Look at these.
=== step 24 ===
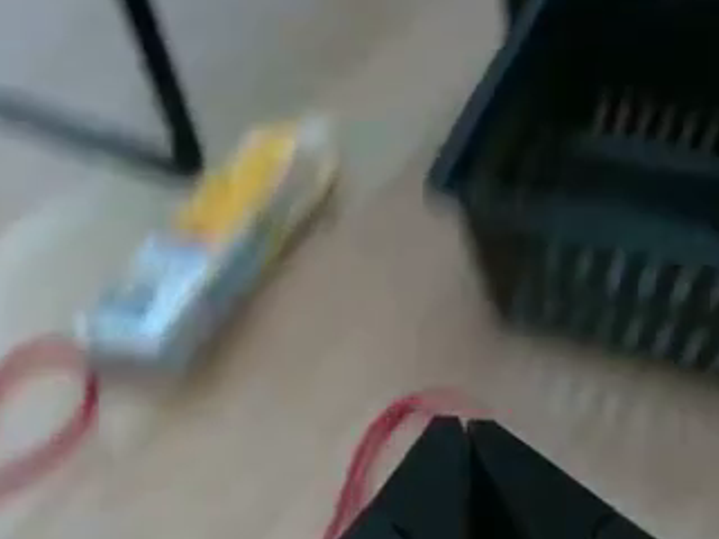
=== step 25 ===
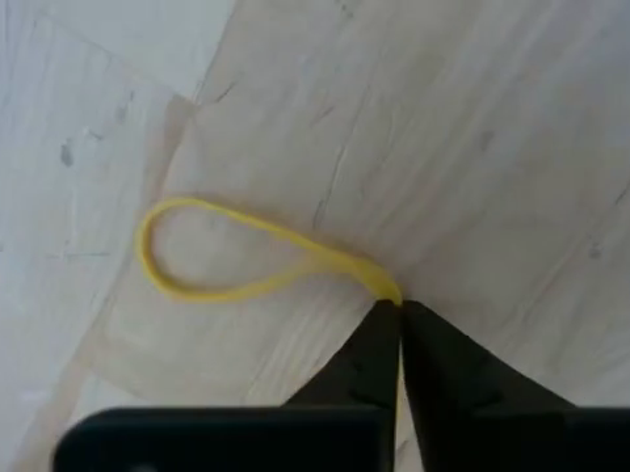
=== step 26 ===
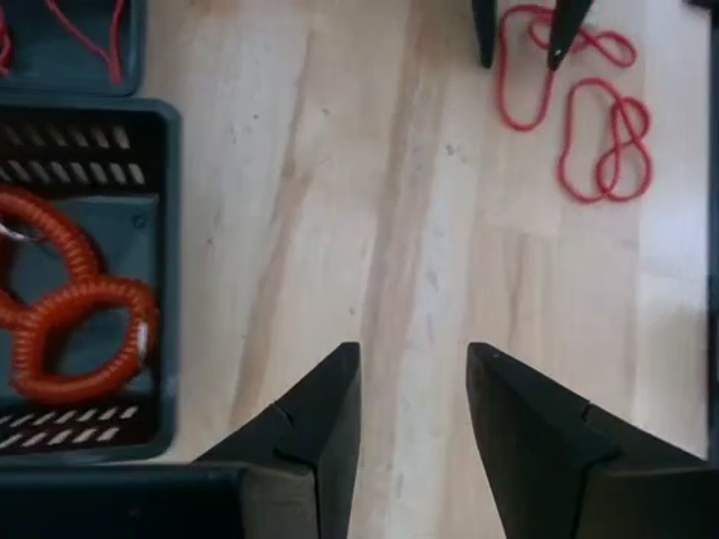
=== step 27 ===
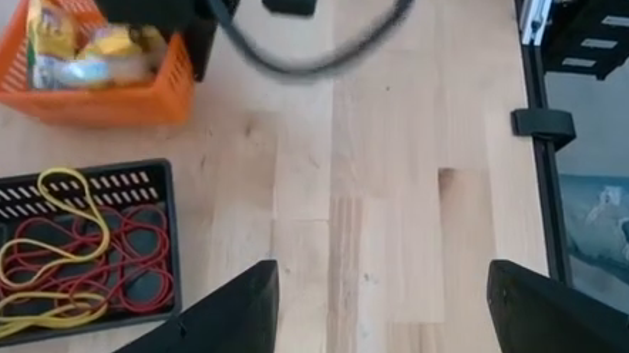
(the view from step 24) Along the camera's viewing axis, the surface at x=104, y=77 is 31.3 centimeters out.
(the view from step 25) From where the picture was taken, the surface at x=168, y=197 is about 11.3 centimeters away.
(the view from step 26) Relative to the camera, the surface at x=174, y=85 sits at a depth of 21.8 centimeters.
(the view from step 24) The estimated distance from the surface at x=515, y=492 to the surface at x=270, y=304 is 14.5 centimeters.
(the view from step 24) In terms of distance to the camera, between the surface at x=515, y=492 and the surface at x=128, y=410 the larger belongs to the surface at x=128, y=410.
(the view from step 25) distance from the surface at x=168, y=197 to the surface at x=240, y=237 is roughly 2.1 centimeters
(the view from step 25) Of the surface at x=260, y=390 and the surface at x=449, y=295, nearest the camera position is the surface at x=449, y=295.
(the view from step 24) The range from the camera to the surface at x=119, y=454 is 18.6 centimeters.
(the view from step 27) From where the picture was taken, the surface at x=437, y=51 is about 44.3 centimeters away.
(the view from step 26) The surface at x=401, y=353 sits 21.6 centimeters from the camera.
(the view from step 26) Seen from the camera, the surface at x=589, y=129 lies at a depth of 25.8 centimeters.
